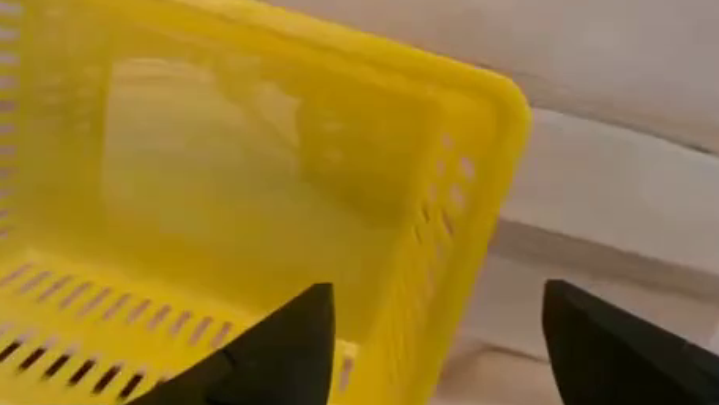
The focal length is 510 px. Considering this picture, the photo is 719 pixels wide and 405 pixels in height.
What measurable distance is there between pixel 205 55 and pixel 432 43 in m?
0.071

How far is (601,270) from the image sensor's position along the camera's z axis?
0.170 m

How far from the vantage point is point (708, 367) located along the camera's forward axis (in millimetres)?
64

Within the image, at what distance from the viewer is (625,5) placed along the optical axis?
145 mm

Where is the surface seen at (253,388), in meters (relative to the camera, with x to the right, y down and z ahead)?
(-0.013, 0.023, 0.063)

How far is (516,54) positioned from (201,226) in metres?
0.119

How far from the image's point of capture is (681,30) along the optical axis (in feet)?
0.476

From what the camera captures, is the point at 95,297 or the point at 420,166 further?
the point at 95,297

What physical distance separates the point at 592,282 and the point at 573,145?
0.049 m

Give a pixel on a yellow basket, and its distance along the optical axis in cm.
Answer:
[182,215], 18.1 cm

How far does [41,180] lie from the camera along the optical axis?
0.604ft

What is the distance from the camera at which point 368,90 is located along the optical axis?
16.1cm

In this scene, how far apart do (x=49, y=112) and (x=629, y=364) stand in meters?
0.184

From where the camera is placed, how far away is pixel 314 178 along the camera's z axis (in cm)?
17.2

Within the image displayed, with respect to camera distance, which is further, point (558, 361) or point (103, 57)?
point (103, 57)

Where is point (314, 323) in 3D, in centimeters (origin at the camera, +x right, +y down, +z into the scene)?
(-0.7, 2.0, 8.5)

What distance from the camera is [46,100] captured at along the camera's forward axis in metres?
0.175
